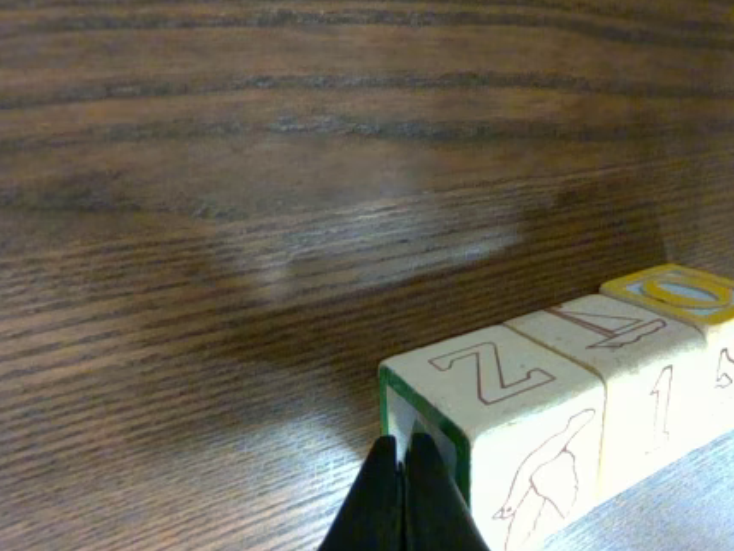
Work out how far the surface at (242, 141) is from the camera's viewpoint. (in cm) 8.8 cm or so.
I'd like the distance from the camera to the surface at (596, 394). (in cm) Depth: 9.5 cm.
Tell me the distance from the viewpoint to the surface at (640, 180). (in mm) Depth: 133 mm.
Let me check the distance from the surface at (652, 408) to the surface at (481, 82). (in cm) Roughly 7.1 cm in a straight line.
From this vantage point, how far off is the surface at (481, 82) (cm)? Roughly 10.5 cm from the viewpoint.
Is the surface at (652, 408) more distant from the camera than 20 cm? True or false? False
